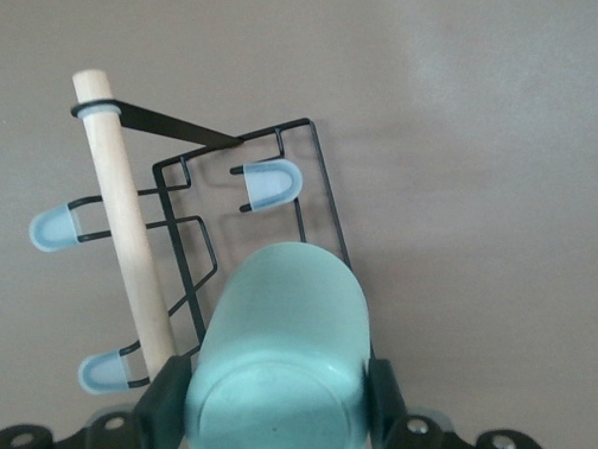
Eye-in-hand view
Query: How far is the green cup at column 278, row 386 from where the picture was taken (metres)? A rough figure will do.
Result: ~0.13 metres.
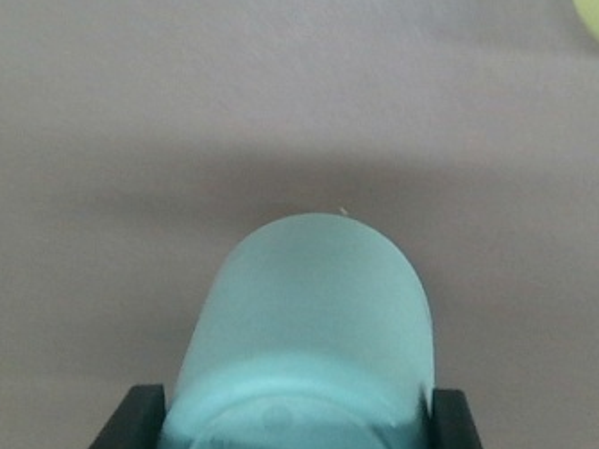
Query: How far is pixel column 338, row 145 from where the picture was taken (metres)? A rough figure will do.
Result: ~0.27 metres.
